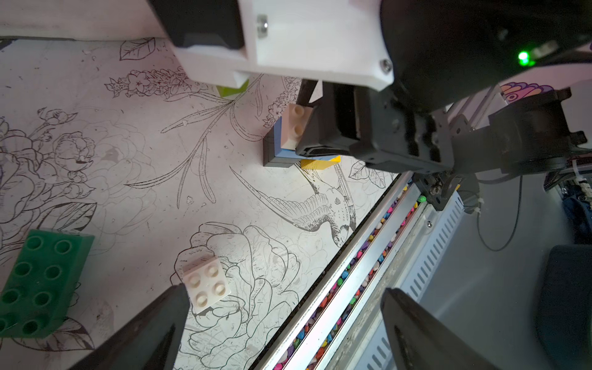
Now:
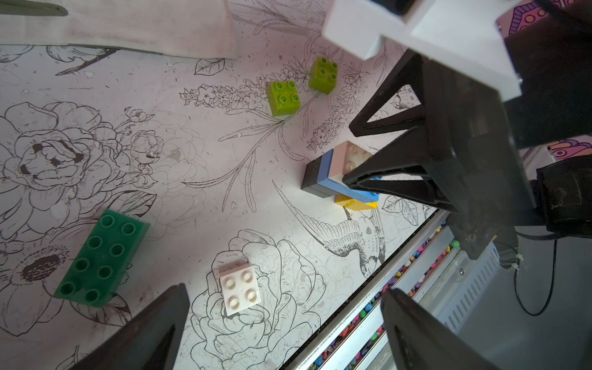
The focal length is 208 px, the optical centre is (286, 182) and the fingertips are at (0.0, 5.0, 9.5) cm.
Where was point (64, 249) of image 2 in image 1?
out of view
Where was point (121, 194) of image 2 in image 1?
[52, 209]
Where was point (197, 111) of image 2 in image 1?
[130, 102]
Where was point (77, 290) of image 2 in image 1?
[10, 325]
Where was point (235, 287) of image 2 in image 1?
[201, 284]
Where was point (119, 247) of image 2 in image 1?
[55, 269]
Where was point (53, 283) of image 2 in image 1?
out of view
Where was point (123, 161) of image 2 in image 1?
[47, 172]
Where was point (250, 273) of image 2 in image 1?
[216, 267]
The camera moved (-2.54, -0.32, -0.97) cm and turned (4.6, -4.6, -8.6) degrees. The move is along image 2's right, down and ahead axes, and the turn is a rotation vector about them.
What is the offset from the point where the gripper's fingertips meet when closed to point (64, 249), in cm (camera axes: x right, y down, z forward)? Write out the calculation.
Match in image 1: out of view, so can't triangulate
Estimated depth ~ 16.7 cm
Right of the camera ~ -17.9 cm
Down from the camera ~ 5.1 cm
From the fingertips = (right, down, depth) - fingertips = (-17.9, 5.1, 16.7) - (0.0, 5.0, 9.5) = (-17.9, 0.1, 7.2) cm
Between the fingers? no
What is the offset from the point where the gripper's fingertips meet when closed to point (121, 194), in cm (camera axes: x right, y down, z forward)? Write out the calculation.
Match in image 1: (52, 209)
Lens distortion: small
Corrected for the turn = (52, 209) rotated by (-4.6, 4.6, 8.6) degrees = (83, 192)
Parallax in x = 83 - 121 = -38 px
Pixels from centre = 83 - 286 = -203 px
Depth = (focal length * move right - pixels from centre * move ahead) / parallax = (208 * (-2.54) - (-203) * (-0.97)) / (-38) = (-528.32 - 196.91) / (-38) = -725.23 / (-38) = 19.1 cm
Right of the camera = (x - centre x) * depth / focal length = (121 - 286) * 19.1 / 208 = -15.2 cm
Down from the camera = (y - centre y) * depth / focal length = (194 - 182) * 19.1 / 208 = 1.1 cm
From the fingertips = (right, down, depth) - fingertips = (-15.2, 1.1, 19.1) - (0.0, 5.0, 9.5) = (-15.2, -3.9, 9.6) cm
Between the fingers? no
